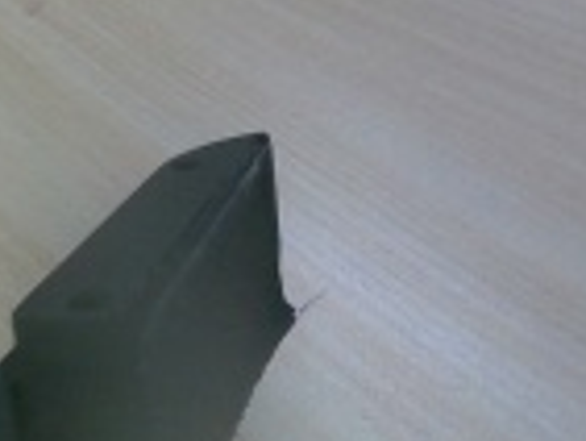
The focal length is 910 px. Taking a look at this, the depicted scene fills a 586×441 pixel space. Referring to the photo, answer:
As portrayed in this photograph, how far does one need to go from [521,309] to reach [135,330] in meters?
0.111

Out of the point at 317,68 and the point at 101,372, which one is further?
the point at 317,68

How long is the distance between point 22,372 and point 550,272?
4.66 inches

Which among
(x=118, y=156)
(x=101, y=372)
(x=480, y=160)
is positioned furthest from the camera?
(x=118, y=156)

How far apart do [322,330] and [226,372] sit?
9.1 centimetres

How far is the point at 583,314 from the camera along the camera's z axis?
0.163 meters

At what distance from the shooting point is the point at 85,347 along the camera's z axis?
0.071 metres

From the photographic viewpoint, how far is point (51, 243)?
0.215 metres

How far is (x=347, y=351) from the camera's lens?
0.176 meters

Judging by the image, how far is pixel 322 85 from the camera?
21.7 cm

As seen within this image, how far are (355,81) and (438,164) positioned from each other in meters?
0.034

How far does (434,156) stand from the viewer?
0.639 feet

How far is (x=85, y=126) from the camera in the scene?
9.16 inches

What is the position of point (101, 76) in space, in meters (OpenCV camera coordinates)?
(-0.046, -0.037, 0.242)

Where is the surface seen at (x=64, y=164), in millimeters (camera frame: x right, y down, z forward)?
(-51, -14, 227)

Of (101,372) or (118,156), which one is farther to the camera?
(118,156)

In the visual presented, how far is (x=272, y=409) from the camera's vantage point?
174 millimetres

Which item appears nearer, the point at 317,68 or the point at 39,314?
the point at 39,314

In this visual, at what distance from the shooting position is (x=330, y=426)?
0.169 meters

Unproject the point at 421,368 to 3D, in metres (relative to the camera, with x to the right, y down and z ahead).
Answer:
(0.024, 0.027, 0.169)

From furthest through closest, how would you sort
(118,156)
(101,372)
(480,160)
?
(118,156)
(480,160)
(101,372)

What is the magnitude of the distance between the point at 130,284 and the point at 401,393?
0.334ft

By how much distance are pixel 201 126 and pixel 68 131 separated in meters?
0.034
